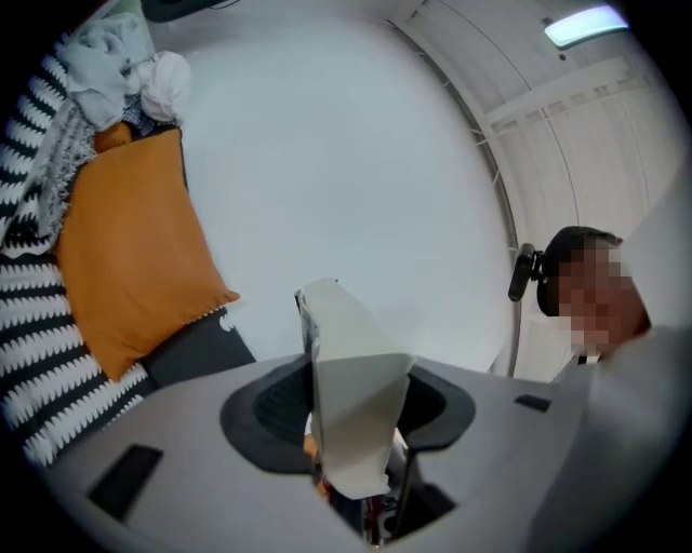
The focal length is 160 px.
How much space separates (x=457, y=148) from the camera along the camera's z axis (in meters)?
0.351

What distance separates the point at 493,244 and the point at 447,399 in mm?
652

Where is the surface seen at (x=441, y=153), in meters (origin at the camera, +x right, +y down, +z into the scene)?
(0.240, -0.310, 0.326)

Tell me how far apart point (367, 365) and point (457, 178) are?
0.508 m

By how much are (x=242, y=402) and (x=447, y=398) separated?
8.4cm

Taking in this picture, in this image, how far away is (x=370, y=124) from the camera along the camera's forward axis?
0.242 meters

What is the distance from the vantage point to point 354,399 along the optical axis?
0.261ft

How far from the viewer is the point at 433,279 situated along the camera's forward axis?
367mm

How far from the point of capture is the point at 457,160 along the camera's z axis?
1.157 ft

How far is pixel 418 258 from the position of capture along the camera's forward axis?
339mm

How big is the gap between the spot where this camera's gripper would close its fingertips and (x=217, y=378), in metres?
0.088

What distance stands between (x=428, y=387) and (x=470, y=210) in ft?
1.697

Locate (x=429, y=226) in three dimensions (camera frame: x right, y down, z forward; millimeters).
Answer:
(184, -108, 334)

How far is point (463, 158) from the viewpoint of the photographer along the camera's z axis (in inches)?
14.25

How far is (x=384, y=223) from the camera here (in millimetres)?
292

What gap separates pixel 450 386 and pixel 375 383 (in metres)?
0.039

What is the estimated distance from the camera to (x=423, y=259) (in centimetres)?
34.5

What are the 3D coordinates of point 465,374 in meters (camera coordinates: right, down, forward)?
(0.061, 0.051, 0.065)

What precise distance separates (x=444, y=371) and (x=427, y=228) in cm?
32.7
